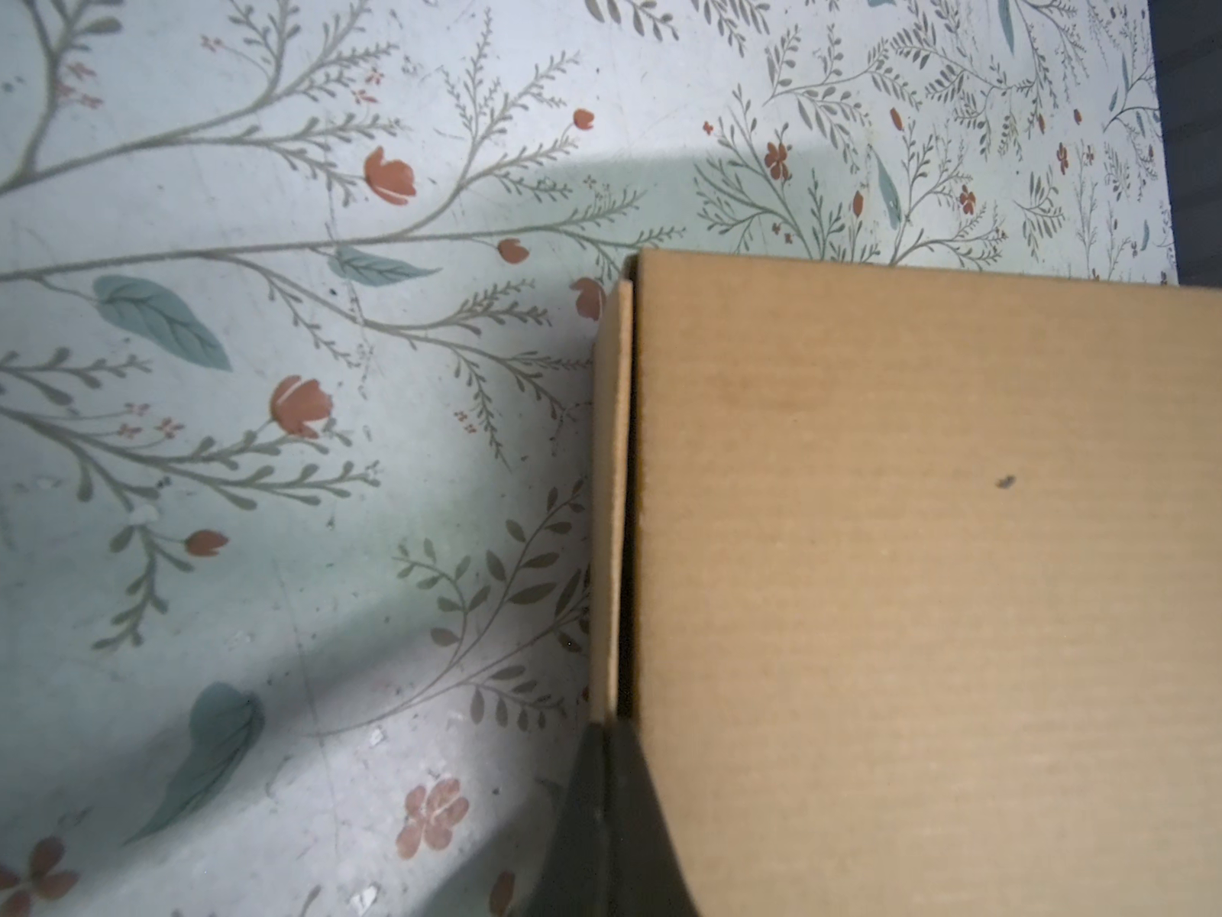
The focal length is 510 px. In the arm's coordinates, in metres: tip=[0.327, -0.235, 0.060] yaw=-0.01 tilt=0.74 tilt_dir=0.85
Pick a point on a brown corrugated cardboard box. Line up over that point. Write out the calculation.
Brown corrugated cardboard box: at (944, 651)
Going straight down, the gripper lands at: (518, 677)
Error right in the image ≈ 0.056 m
Error up in the image ≈ 0.016 m
Image right, in the arm's axes = (cos(yaw), sin(yaw)) = (cos(-0.01), sin(-0.01)) = (1.000, -0.010)
Image up, in the arm's axes = (-sin(yaw), cos(yaw)) = (0.010, 1.000)
Move = error right × image right + error up × image up = 0.056 × (1.000, -0.010) + 0.016 × (0.010, 1.000) = (0.056, 0.015) m
Goal = tip + move = (0.327, -0.235) + (0.056, 0.015) = (0.383, -0.220) m
Distance to move = √(0.056² + 0.015²) = 0.058 m
Lined up already (within 0.02 m)? 0.058 ≥ 0.02, so no
